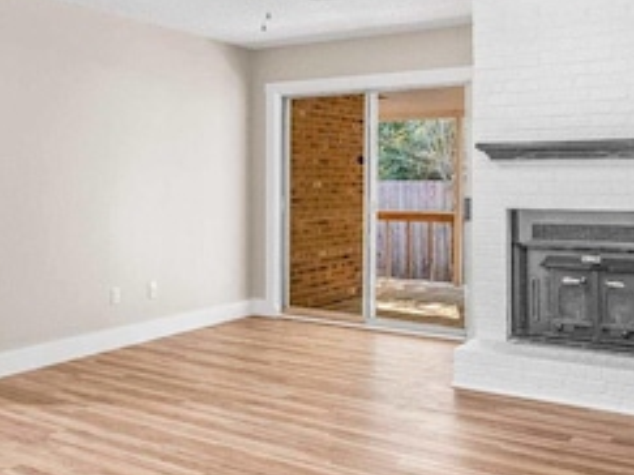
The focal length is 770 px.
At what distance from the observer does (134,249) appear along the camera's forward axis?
6068 millimetres

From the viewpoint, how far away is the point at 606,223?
5035mm

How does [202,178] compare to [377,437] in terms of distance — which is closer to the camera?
[377,437]

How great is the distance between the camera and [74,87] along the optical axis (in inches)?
213

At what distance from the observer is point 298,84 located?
716cm

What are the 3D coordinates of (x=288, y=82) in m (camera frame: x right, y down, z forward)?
(-0.29, -1.48, 7.21)

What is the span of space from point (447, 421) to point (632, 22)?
2.72m

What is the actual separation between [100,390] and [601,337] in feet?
10.1

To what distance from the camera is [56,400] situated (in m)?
4.46

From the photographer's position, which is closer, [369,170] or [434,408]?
[434,408]

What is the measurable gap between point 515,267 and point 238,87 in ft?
10.9

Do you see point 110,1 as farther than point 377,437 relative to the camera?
Yes

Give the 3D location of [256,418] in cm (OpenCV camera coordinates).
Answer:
(-34, 98, 427)

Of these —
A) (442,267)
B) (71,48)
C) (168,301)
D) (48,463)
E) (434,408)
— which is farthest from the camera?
(442,267)

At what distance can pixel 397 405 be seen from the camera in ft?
15.1

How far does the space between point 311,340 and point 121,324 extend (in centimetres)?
154

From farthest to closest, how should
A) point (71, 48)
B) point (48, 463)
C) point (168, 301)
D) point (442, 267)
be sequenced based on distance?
point (442, 267), point (168, 301), point (71, 48), point (48, 463)

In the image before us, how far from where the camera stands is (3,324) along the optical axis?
4.95 meters

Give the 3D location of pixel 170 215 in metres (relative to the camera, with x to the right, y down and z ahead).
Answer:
(-1.26, -0.20, 6.47)

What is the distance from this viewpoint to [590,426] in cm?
433

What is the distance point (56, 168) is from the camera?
5.31m

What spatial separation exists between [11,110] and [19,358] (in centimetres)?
165

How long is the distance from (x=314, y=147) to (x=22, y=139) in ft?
11.5
